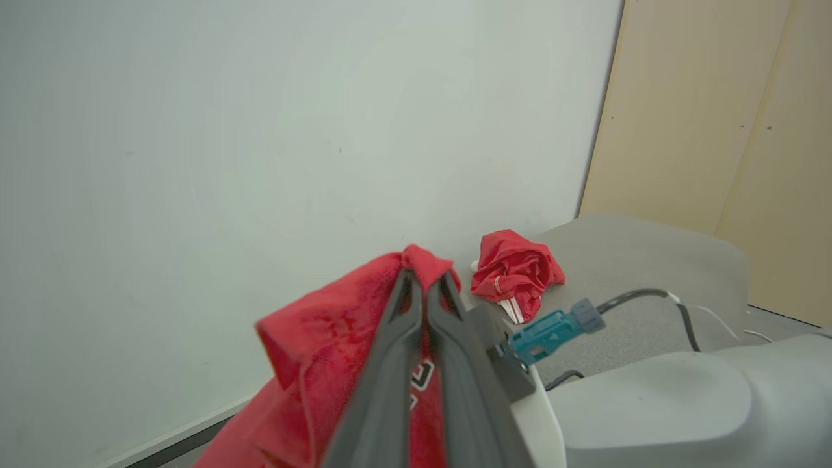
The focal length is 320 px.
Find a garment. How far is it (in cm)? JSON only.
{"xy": [518, 268], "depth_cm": 56.3}
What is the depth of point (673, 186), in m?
1.342
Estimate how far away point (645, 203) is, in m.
1.433
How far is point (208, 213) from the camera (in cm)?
56.4
